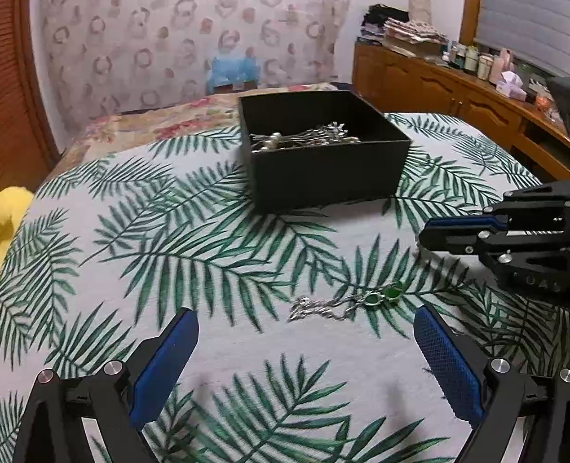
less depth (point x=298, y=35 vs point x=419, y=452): point x=419, y=452
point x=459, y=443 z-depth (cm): 9.4
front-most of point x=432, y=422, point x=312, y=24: point x=432, y=422
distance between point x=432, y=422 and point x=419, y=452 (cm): 1.9
